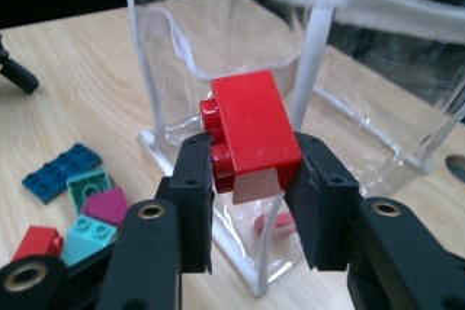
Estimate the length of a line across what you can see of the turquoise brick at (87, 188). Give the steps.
Actual size ≈ 3.1 cm
Opposite edges: (72, 195), (108, 181)
Apparent size = √((108 − 72)² + (195 − 181)²) = 39 px
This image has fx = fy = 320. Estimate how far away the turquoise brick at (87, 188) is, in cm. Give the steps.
Distance = focal length × actual size ÷ apparent size = 320 × 3.1 ÷ 39 = 25.4 cm
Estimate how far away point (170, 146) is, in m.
0.33
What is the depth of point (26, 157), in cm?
30.8
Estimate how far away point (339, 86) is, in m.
0.45
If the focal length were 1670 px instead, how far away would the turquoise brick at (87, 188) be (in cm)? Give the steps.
Distance = focal length × actual size ÷ apparent size = 1670 × 3.1 ÷ 39 = 132.7 cm
